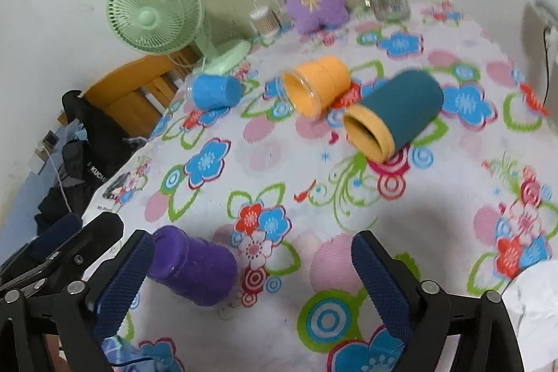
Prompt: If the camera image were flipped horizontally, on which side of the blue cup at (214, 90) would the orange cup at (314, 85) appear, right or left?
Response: left

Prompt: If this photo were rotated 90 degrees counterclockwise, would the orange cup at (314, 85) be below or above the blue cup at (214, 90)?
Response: above

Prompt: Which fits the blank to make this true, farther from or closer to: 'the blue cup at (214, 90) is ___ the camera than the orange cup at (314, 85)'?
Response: farther from

